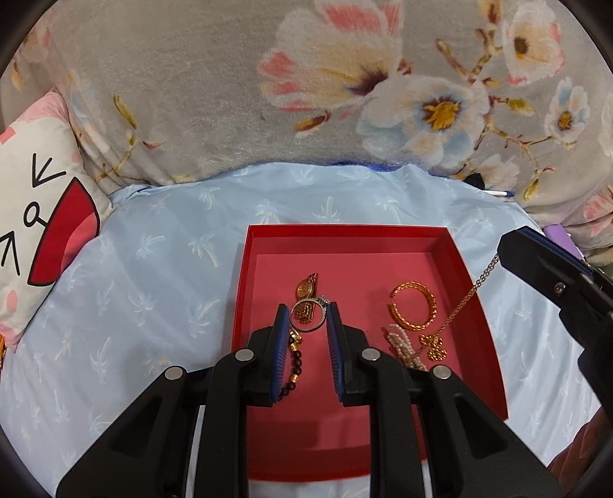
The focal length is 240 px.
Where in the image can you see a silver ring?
[308,316]

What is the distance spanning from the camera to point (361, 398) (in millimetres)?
65

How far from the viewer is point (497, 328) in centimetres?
22.0

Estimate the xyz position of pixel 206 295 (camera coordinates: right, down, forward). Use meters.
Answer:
(-0.111, 0.052, 0.241)

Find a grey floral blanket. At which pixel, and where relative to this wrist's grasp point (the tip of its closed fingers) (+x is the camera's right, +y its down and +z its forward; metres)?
[344,96], offset (0.050, -0.237, 0.135)

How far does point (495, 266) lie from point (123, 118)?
2.014 feet

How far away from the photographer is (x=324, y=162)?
0.375 m

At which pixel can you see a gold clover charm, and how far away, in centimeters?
[435,346], 21.1 centimeters

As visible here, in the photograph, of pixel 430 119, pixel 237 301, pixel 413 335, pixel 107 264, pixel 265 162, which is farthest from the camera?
pixel 265 162

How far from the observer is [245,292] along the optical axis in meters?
0.217

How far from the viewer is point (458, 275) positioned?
0.233 metres

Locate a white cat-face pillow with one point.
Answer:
(42, 215)

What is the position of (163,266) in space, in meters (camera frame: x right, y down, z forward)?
(-0.178, 0.022, 0.254)

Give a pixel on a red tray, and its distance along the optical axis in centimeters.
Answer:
(245, 275), 21.9 centimeters

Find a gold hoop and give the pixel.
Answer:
(413, 310)

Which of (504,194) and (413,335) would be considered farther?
(504,194)

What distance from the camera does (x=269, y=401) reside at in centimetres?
6.5

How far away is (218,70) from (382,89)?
0.215 meters

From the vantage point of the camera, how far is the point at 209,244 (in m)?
0.278

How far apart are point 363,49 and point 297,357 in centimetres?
34.8

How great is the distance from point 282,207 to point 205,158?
0.543 feet

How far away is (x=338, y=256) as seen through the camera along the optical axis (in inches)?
11.13

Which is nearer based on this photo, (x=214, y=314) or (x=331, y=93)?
(x=214, y=314)
